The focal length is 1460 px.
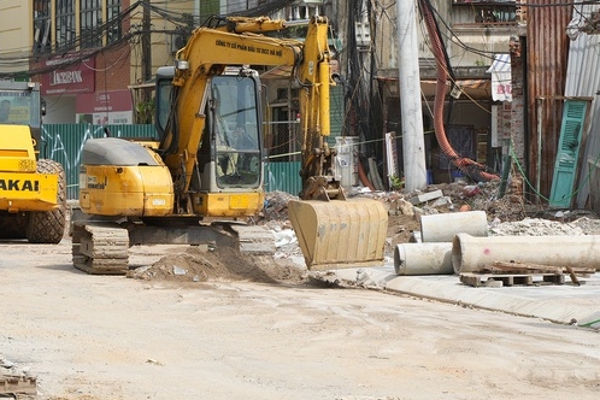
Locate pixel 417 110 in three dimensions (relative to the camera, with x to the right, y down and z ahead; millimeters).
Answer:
(2268, -1733, 28236)

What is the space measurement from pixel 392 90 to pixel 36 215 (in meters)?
15.9

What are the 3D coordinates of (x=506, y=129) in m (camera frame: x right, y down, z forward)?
(4.56, -1.56, 32.35)

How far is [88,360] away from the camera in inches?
497

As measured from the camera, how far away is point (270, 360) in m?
12.9

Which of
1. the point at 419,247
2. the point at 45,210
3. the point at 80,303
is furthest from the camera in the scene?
the point at 45,210

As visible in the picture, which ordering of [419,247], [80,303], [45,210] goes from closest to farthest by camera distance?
[80,303] → [419,247] → [45,210]

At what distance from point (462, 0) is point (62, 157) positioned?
1367cm

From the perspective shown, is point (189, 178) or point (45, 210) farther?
point (45, 210)

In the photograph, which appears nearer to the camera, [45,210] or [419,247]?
[419,247]

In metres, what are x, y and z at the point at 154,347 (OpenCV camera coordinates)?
(-1.35, 1.37, 13.62)

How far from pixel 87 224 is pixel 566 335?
9886 millimetres

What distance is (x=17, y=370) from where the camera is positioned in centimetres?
1172

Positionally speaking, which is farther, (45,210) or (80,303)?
(45,210)

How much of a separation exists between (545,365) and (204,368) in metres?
2.91

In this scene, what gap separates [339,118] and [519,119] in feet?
39.9

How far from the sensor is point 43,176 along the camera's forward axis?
27320 mm

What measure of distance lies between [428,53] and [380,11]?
106 inches

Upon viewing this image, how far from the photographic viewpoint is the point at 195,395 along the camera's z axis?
1096 cm

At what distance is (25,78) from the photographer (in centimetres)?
6068

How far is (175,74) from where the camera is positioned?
878 inches

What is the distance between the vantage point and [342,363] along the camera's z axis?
1277 cm

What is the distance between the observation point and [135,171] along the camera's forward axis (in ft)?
71.5
